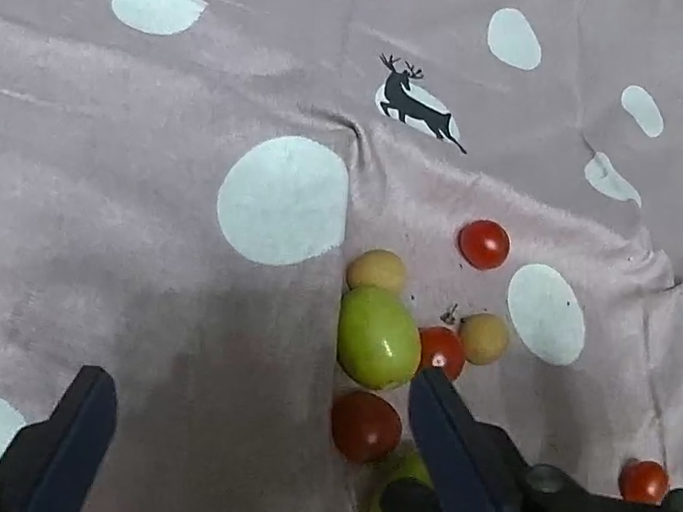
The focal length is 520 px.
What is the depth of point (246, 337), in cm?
20.4
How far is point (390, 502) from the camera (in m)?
0.160
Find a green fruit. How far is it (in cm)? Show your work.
Location: (379, 336)
Opposite edges: (378, 287), (378, 389)
Size in pixels = 389 - 287 = 102 px
True size ~ 4.3 cm
Distance from the camera = focal length * true size / size in pixels = 520 * 4.3 / 102 = 21.9 cm
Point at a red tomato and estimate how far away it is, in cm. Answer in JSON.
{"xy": [482, 241], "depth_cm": 27.6}
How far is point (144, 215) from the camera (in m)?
0.231
